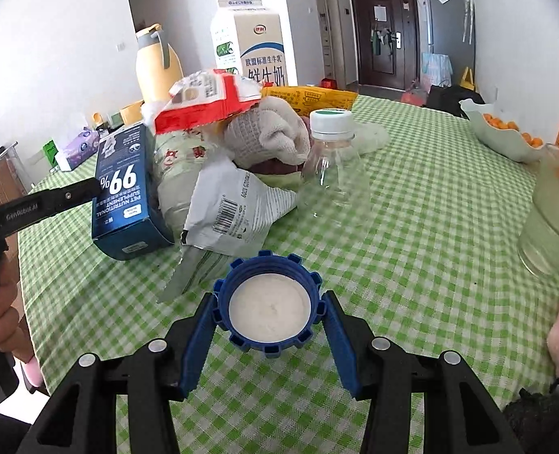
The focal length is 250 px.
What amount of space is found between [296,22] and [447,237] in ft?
10.125

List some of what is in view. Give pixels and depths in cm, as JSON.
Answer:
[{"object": "dark brown door", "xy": [384, 33], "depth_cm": 312.1}]

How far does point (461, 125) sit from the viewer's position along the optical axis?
1.316ft

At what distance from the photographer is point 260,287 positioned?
0.400ft

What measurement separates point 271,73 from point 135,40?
3.032 m

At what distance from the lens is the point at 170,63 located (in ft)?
1.819

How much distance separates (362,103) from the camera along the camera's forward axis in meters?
0.510

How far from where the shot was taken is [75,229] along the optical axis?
0.281 m

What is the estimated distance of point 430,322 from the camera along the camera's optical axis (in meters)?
0.139

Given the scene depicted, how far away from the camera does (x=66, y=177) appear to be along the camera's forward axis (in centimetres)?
48.1

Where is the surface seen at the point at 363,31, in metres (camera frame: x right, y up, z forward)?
(1.539, 3.514, 3.294)

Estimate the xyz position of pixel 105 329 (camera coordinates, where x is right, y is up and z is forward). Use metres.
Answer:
(-0.145, -0.085, 0.159)

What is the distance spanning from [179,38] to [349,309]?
4.228m

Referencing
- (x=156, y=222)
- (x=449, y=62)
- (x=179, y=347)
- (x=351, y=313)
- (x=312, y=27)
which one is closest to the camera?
(x=179, y=347)

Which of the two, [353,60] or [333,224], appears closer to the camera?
[333,224]

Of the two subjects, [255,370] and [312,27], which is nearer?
[255,370]

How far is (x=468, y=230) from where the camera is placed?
0.193 metres

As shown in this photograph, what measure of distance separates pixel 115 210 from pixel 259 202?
12.1cm
